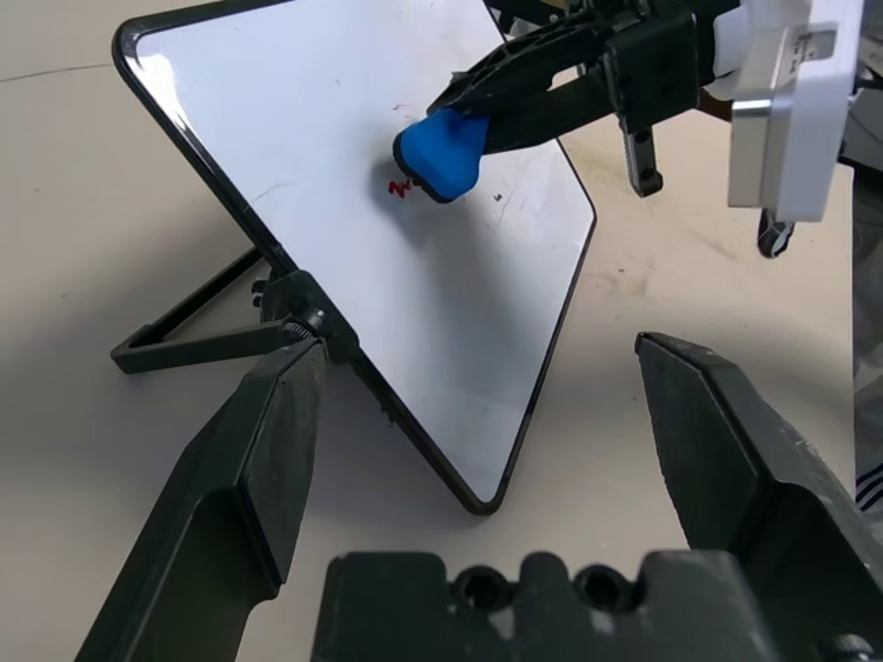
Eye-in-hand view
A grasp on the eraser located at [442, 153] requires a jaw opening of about 2.0cm.
